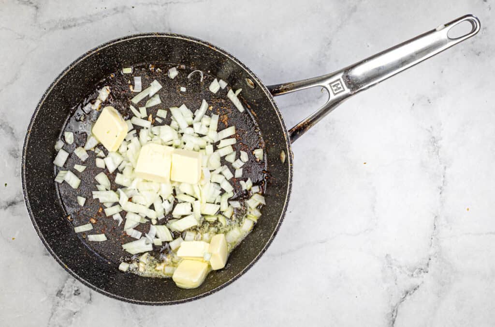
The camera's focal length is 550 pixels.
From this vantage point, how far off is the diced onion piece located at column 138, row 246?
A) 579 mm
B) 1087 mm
A
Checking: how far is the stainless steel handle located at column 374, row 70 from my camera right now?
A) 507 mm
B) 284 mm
A
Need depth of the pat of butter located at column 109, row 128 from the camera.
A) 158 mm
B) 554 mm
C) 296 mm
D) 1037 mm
B
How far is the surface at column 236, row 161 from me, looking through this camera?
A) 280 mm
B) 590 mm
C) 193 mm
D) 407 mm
B
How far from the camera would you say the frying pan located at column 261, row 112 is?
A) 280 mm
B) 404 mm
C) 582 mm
C
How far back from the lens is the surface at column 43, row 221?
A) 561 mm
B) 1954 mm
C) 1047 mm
A
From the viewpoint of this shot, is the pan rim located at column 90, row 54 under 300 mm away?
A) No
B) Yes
A
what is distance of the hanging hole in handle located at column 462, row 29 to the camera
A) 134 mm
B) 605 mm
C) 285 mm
B
